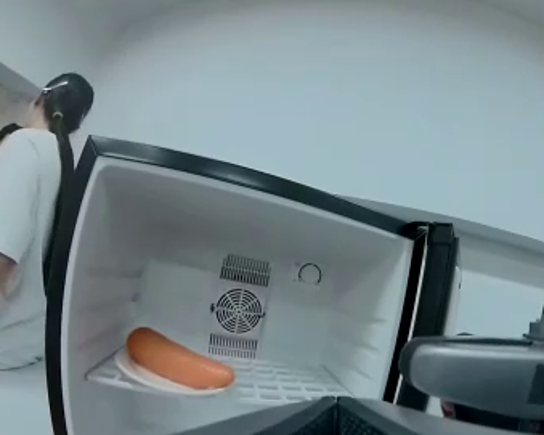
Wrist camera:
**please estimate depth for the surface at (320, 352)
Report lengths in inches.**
Approximately 16.7 inches.

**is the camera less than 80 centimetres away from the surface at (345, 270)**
Yes

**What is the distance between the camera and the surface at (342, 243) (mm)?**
329 millimetres, roughly.

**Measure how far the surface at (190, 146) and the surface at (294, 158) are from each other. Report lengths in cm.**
Somewhere around 61.4 centimetres.

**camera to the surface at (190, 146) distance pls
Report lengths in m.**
Looks like 1.356 metres.

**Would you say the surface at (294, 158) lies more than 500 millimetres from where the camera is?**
Yes

